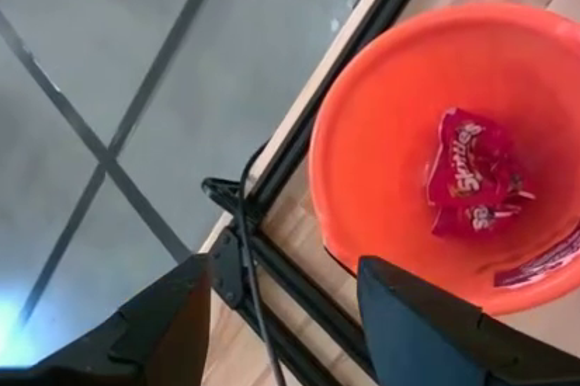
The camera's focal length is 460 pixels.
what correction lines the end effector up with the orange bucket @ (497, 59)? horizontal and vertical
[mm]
141 millimeters to the right, 40 millimeters up
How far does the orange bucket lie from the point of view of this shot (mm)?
270 millimeters
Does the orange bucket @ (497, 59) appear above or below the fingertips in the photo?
above
